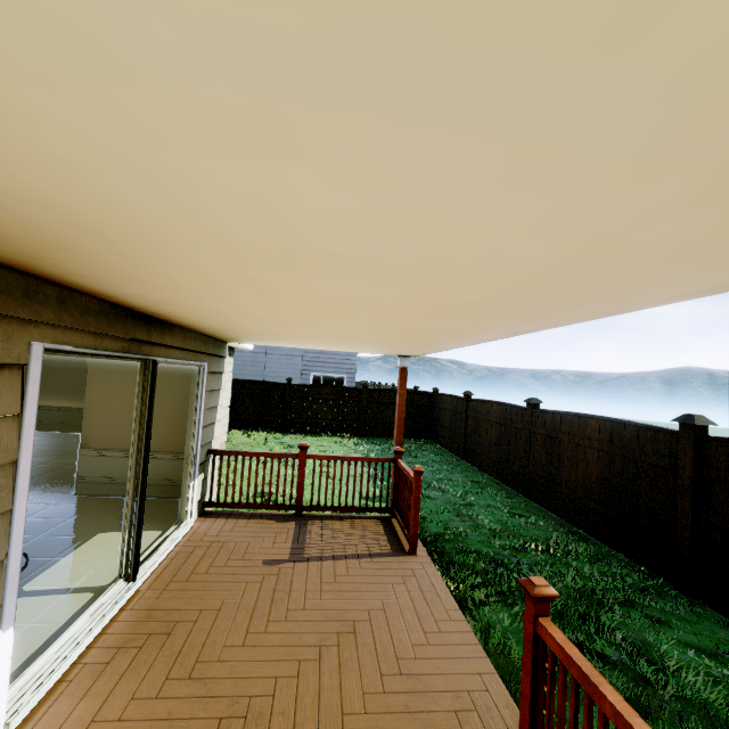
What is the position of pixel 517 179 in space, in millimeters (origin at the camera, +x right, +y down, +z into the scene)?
(315, -381, 750)

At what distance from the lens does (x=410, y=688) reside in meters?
2.46

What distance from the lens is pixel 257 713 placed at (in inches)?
86.6

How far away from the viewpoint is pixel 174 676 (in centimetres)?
242

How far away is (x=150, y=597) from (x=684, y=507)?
611 centimetres

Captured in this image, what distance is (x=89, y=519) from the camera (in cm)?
469

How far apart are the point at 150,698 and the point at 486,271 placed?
312 cm

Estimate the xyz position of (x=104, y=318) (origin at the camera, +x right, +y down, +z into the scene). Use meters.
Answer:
(-1.85, -0.33, 2.59)

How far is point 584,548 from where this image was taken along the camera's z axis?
18.8 feet

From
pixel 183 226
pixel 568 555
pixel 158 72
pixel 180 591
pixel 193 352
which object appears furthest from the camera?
pixel 568 555

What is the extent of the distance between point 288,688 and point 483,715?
4.10ft

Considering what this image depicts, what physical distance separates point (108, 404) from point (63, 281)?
4.32 meters

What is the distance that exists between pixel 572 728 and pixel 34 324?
3.30m

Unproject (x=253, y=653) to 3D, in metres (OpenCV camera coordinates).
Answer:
(-0.81, 2.11, 2.67)

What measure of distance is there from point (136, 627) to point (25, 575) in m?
1.50

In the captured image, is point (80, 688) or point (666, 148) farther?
point (80, 688)

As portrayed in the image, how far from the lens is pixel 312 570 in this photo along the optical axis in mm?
3863

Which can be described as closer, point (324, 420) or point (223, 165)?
point (223, 165)

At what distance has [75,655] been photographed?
8.20 ft

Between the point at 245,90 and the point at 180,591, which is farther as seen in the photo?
the point at 180,591

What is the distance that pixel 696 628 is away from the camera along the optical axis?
3916mm

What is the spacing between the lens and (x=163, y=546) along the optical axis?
3.95 meters

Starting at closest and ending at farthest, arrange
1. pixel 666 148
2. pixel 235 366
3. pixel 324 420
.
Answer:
pixel 666 148
pixel 324 420
pixel 235 366
